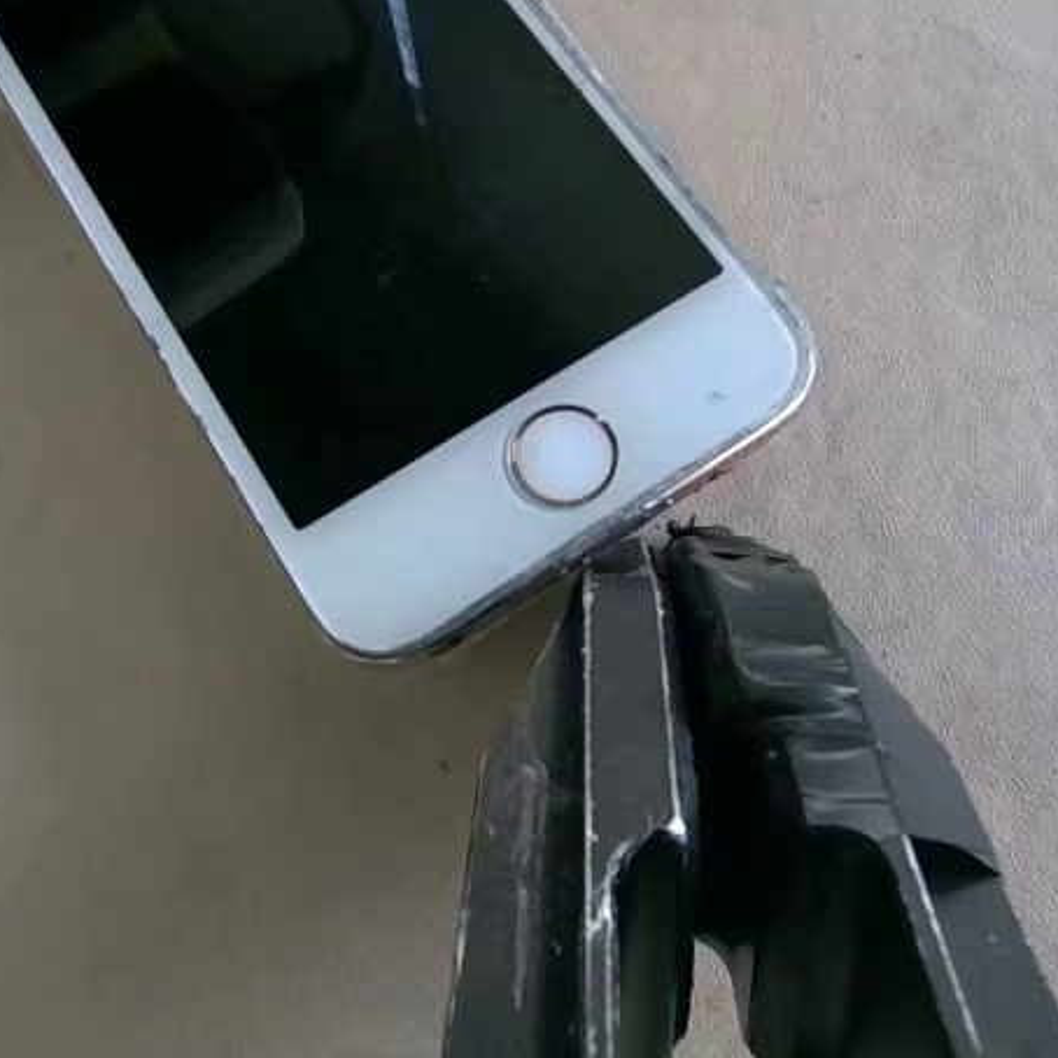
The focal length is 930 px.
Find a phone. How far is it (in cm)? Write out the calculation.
Pixel: (460, 336)
Edges: (139, 318), (574, 46)
Size in the image = sqrt((574 - 139)**2 + (318 - 46)**2) = 513 px
Physical size ~ 5.7 cm
Depth = focal length * physical size / size in the image = 930 * 5.7 / 513 = 10.3 cm
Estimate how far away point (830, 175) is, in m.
0.13
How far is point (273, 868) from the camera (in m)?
0.10
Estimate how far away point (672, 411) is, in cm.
9.4
